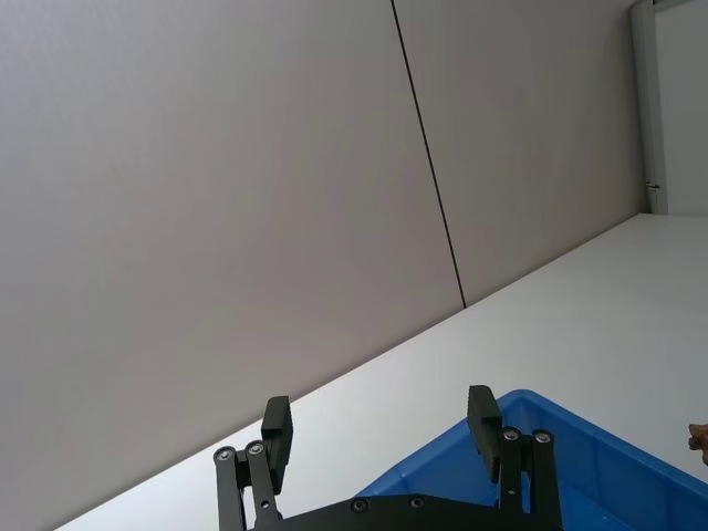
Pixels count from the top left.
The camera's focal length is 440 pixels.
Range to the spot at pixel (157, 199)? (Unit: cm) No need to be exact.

45

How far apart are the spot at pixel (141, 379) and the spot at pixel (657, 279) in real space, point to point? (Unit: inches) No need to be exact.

26

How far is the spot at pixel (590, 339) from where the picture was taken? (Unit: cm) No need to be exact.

50

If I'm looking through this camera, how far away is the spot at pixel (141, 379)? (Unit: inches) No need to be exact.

18

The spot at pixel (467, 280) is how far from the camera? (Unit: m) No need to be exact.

0.65

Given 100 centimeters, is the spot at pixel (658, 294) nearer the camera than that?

Yes.

